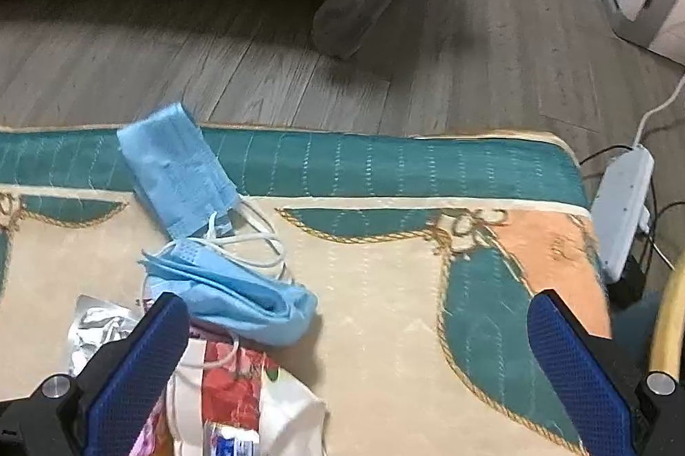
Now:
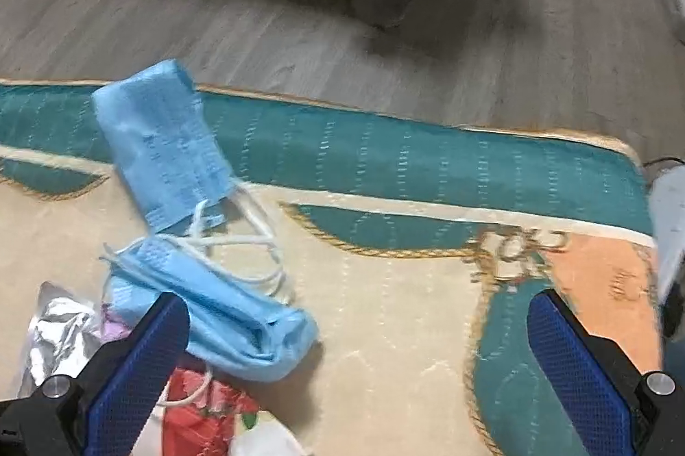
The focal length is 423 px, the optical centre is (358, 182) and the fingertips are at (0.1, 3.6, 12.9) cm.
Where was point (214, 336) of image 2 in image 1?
[243, 306]
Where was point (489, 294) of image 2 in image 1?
[448, 263]
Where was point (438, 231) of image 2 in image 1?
[402, 218]
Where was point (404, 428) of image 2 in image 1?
[395, 376]
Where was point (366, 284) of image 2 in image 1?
[349, 265]
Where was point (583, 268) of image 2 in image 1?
[524, 236]
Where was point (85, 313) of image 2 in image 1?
[119, 316]
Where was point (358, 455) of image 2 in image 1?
[361, 401]
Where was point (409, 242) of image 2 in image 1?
[380, 229]
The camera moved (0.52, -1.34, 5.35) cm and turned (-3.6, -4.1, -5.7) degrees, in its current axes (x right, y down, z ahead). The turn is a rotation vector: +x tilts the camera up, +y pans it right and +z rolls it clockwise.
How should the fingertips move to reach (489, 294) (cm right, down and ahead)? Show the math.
In image 1: (448, 263)
Lens distortion: too large to triangulate
Depth by eye ≈ 18.0 cm
Right of the camera ≈ 5.9 cm
Down from the camera ≈ 5.1 cm
Offset = (right, down, depth) - fingertips = (5.9, 5.1, 18.0) - (0.1, 3.6, 12.9) = (5.8, 1.5, 5.1) cm
Would closing now pinch that exact spot? no
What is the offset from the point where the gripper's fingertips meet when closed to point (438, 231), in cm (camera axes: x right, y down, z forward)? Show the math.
In image 1: (402, 218)
Lens distortion: small
Corrected for the turn = (402, 218) rotated by (3.6, 4.1, 5.7) degrees = (430, 197)
Disparity in y = 197 - 231 = -34 px
Pixels from centre = 197 - 182 = 15 px
Depth = (focal length * move down - pixels from centre * move ahead) / disparity = (423 * (-1.34) - 15 * 5.35) / (-34) = (-566.82 - 80.25) / (-34) = -647.07 / (-34) = 19.0 cm
Right of the camera = (x - centre x) * depth / focal length = (438 - 358) * 19.0 / 423 = 3.6 cm
Down from the camera = (y - centre y) * depth / focal length = (231 - 182) * 19.0 / 423 = 2.2 cm
Offset = (right, down, depth) - fingertips = (3.6, 2.2, 19.0) - (0.1, 3.6, 12.9) = (3.5, -1.4, 6.1) cm
Would closing now pinch that exact spot? no
